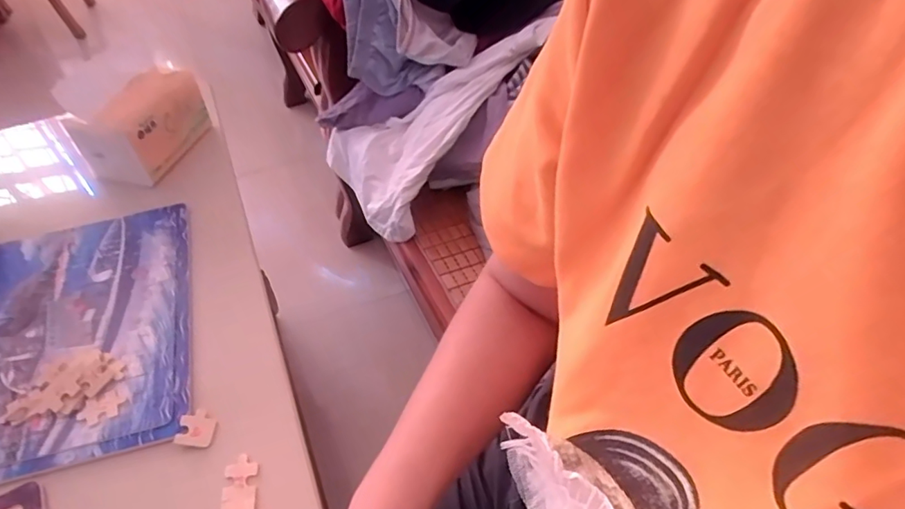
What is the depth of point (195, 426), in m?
0.40
